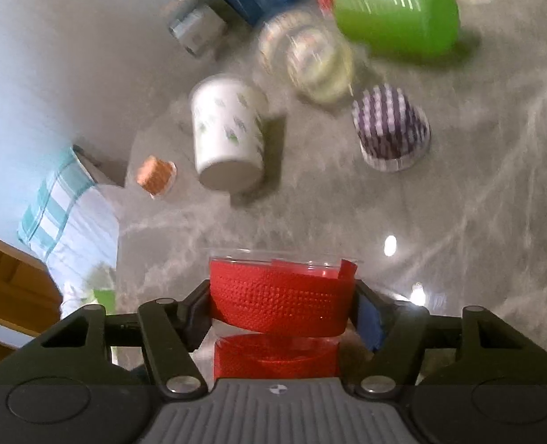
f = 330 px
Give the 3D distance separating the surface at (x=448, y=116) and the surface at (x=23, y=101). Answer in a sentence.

The real-world distance between the surface at (x=448, y=116) and the surface at (x=23, y=101) is approximately 36.3 inches.

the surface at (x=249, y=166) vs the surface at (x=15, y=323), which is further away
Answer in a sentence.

Between the surface at (x=249, y=166) and the surface at (x=15, y=323), the greater distance from the camera belongs to the surface at (x=15, y=323).

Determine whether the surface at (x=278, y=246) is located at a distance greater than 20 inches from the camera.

no

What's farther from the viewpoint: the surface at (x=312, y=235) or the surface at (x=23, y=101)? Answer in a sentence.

Comparing how far the surface at (x=312, y=235) and the surface at (x=23, y=101) are from the camera, the farther is the surface at (x=23, y=101).

